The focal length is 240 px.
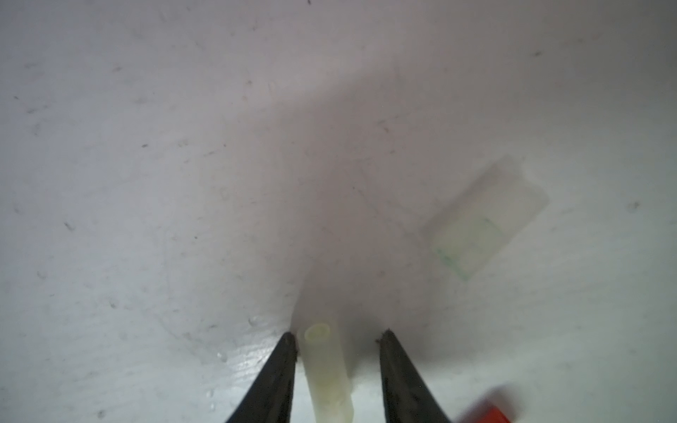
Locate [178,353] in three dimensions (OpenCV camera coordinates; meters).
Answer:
(-0.066, 0.056, 0.099)

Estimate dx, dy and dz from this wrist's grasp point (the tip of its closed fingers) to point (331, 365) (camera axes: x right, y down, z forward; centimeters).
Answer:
(-0.3, 0.8, 0.1)

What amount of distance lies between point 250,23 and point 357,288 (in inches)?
3.89

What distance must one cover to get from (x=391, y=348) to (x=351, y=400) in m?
0.037

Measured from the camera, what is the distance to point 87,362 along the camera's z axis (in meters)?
0.100

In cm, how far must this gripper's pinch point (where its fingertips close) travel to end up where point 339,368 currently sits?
1.0

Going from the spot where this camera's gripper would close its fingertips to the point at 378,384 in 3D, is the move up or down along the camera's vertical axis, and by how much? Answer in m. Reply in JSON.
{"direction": "down", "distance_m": 0.018}

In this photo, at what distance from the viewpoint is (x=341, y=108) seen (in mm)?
86

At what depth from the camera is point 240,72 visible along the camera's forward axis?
0.279ft

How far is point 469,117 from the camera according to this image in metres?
0.085

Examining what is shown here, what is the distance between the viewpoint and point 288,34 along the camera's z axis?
0.083 meters

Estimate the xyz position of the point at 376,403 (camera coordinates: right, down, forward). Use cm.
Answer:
(1.7, 7.7, 10.1)

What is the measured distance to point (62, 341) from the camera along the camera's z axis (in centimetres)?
9.9

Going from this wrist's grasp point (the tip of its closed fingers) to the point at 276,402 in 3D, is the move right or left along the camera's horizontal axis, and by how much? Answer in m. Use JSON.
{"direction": "left", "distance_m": 0.018}

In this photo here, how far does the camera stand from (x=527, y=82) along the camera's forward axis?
0.272 ft

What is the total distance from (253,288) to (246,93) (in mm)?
69

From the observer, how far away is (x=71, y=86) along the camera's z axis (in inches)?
3.42

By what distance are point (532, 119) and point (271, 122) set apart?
93mm

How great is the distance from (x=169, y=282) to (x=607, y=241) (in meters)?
0.168

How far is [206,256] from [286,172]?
4.4 centimetres

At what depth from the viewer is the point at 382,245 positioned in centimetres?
9.2

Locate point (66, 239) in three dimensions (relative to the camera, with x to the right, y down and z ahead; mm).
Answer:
(-107, 11, 93)
